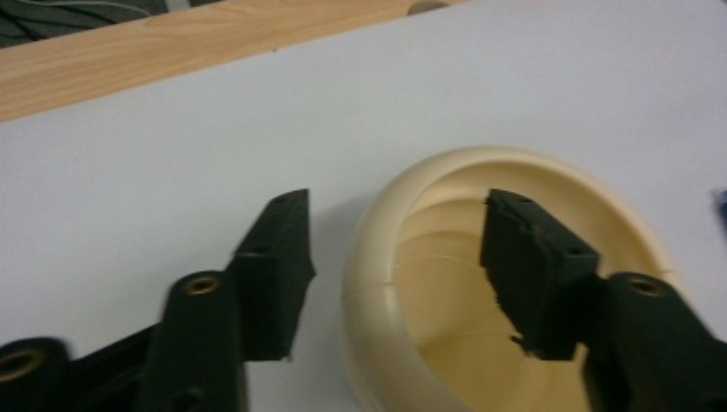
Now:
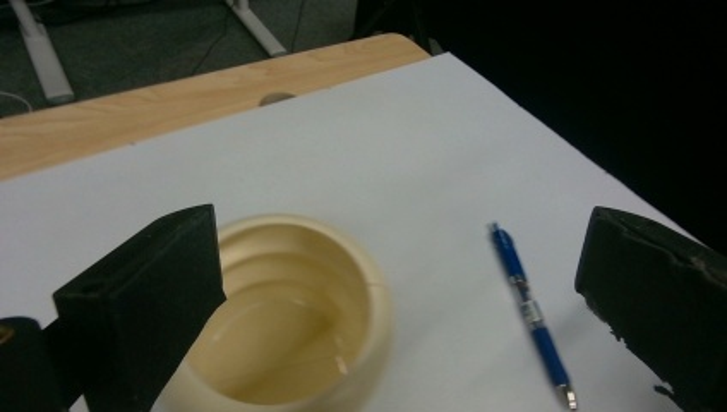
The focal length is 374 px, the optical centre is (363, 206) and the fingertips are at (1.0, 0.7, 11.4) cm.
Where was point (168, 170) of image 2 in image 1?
[314, 85]
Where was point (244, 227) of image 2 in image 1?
[459, 166]
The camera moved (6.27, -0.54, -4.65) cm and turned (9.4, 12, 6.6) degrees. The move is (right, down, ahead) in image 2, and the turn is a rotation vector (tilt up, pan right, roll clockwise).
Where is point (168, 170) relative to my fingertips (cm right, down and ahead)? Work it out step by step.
Match in image 1: (314, 85)
Lens distortion: small
With the camera's turn undone = (314, 85) rotated by (-9.4, -12, -6.6) degrees = (224, 156)
Disparity in x = 224 − 168 = 56 px
Pixels from centre = 224 − 363 = -139 px
Depth = (focal length × move right − pixels from centre × move ahead) / disparity = (374 × 6.27 − (-139) × (-4.65)) / 56 = (2344.98 − 646.35) / 56 = 1698.63 / 56 = 30.3 cm
Right of the camera = (x − centre x) × depth / focal length = (168 − 363) × 30.3 / 374 = -15.8 cm
Down from the camera = (y − centre y) × depth / focal length = (170 − 206) × 30.3 / 374 = -2.9 cm
From the fingertips = (right, down, depth) − fingertips = (-15.8, -2.9, 30.3) − (1.0, 0.7, 11.4) = (-16.8, -3.6, 18.9) cm
Between the fingers? no
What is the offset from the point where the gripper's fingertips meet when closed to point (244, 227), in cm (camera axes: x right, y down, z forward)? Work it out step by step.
Match in image 1: (459, 166)
Lens distortion: small
With the camera's turn undone = (459, 166) rotated by (-9.4, -12, -6.6) degrees = (377, 222)
Disparity in x = 377 − 244 = 133 px
Pixels from centre = 377 − 363 = 14 px
Depth = (focal length × move right − pixels from centre × move ahead) / disparity = (374 × 6.27 − 14 × (-4.65)) / 133 = (2344.98 − (-65.1)) / 133 = 2410.08 / 133 = 18.1 cm
Right of the camera = (x − centre x) × depth / focal length = (244 − 363) × 18.1 / 374 = -5.8 cm
Down from the camera = (y − centre y) × depth / focal length = (227 − 206) × 18.1 / 374 = 1.0 cm
From the fingertips = (right, down, depth) − fingertips = (-5.8, 1.0, 18.1) − (1.0, 0.7, 11.4) = (-6.8, 0.3, 6.7) cm
Between the fingers? no
